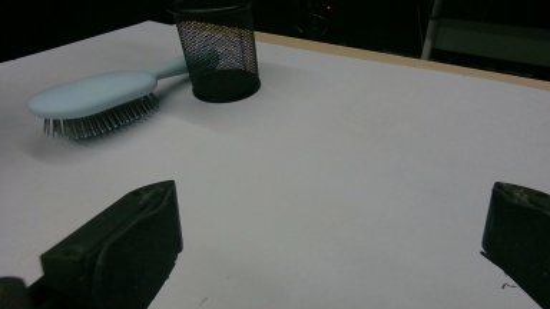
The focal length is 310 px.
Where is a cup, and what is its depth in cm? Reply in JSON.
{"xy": [214, 22], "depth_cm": 30.0}
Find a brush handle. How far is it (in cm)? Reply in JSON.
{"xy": [171, 67], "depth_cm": 37.6}
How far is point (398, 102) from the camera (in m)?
0.345
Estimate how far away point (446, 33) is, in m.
1.508
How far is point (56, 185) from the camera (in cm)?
25.4
